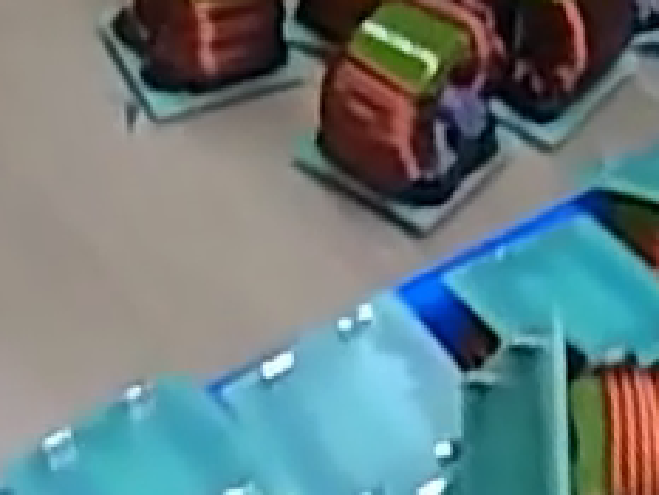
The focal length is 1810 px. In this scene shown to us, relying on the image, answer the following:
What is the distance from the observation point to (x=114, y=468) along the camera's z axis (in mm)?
379

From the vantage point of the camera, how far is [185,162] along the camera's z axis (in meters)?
0.511

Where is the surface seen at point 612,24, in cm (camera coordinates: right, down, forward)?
(8.1, -6.4, 51.2)

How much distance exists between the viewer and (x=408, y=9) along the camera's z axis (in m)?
0.485

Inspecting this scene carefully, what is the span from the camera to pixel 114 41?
541 mm

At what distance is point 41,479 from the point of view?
38.1 cm

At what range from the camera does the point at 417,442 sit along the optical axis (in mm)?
385

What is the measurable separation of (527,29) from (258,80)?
8.0 cm

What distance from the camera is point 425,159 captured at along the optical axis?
484mm

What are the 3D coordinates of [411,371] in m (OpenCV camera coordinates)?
(0.018, 0.027, 0.398)

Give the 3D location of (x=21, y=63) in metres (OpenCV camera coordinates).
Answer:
(-0.092, -0.055, 0.541)

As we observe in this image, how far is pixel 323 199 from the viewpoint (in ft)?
1.663

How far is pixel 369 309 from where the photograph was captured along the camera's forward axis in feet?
1.321
